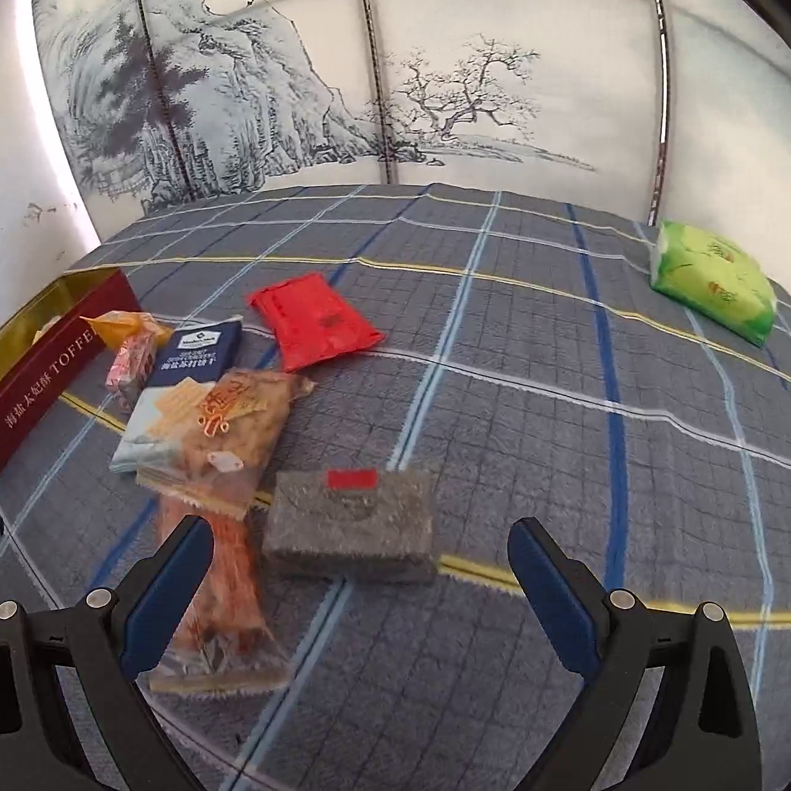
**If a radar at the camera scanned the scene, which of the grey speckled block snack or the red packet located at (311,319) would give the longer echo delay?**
the red packet

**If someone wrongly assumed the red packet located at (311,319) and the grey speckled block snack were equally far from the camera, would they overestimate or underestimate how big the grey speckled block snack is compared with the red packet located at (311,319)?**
overestimate

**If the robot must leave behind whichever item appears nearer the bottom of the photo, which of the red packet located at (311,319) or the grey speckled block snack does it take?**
the red packet

